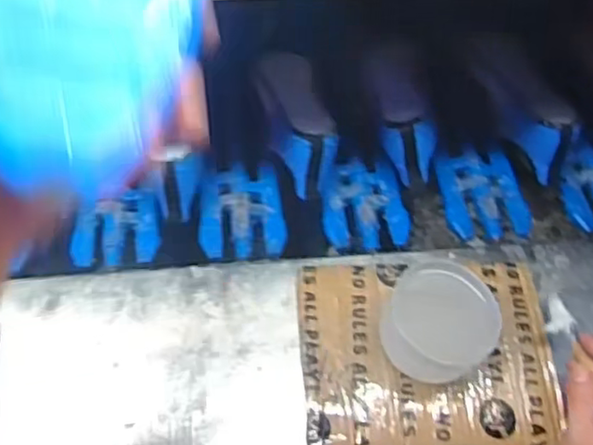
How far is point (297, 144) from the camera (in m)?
0.690
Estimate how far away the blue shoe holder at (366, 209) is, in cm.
71.1
